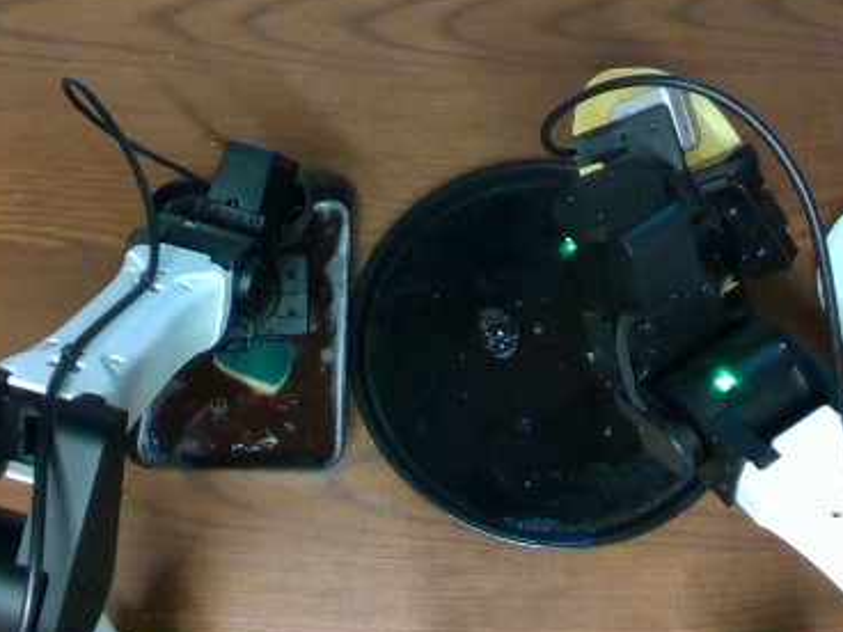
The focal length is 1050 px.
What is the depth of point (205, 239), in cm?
65.8
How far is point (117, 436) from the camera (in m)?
0.470
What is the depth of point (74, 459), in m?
0.456
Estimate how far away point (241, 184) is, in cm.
71.7
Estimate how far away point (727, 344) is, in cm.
53.2
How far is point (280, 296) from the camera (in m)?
0.834
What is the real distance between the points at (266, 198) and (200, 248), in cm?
10.5
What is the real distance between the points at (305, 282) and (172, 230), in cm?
18.9
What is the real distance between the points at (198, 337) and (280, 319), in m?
0.214
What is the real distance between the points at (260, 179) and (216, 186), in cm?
3.1
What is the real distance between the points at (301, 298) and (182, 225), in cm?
18.1
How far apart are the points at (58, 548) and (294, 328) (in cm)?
39.2
